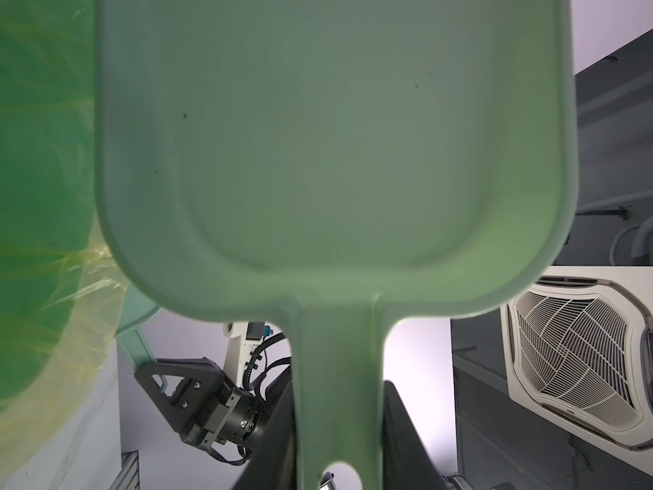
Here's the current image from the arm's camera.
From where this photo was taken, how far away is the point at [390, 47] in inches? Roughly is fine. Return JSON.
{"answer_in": 4}
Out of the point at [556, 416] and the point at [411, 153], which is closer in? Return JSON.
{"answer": "point at [411, 153]"}
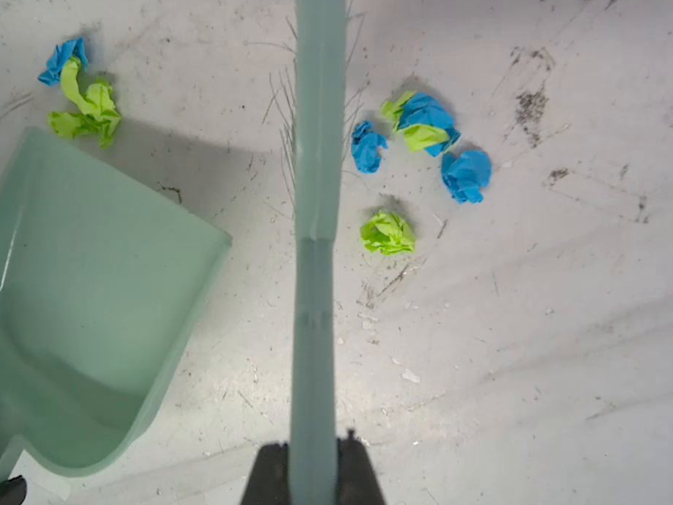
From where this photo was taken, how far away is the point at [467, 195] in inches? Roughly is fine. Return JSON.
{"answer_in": 10}
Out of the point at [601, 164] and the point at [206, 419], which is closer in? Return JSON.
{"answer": "point at [601, 164]"}
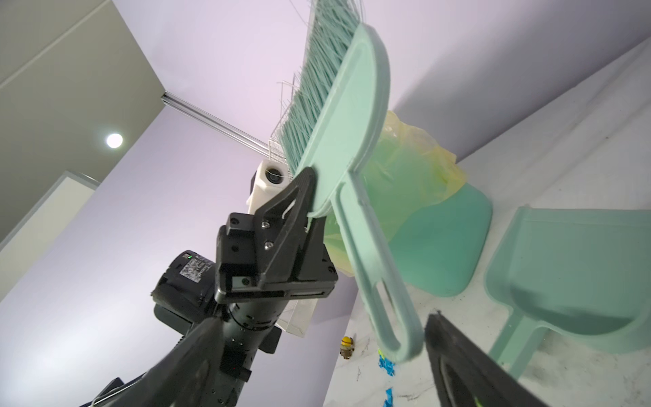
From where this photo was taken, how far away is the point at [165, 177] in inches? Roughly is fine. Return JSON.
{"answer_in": 32}
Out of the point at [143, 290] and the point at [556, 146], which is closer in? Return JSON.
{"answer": "point at [556, 146]"}
